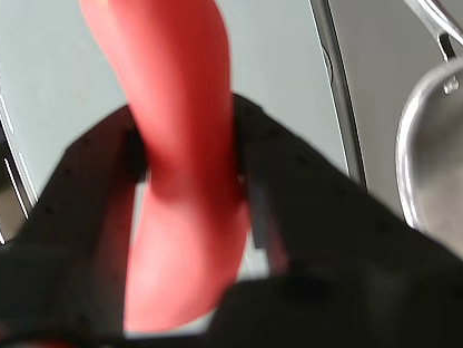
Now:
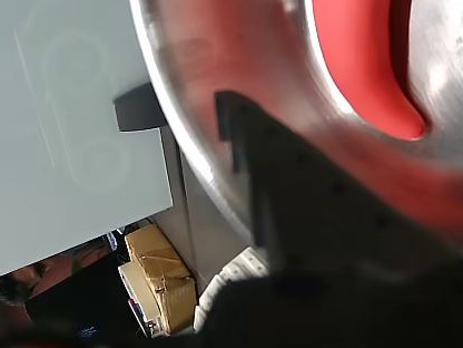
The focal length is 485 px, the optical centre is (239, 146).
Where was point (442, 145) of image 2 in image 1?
out of view
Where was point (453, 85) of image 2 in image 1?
out of view
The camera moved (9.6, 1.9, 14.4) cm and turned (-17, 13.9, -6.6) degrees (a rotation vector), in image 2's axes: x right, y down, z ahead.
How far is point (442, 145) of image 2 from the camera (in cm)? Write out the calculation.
Same point in image 1: out of view, so can't triangulate
Depth ≈ 21.9 cm
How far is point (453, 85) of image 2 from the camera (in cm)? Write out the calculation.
Same point in image 1: out of view, so can't triangulate
Depth ≈ 20.7 cm
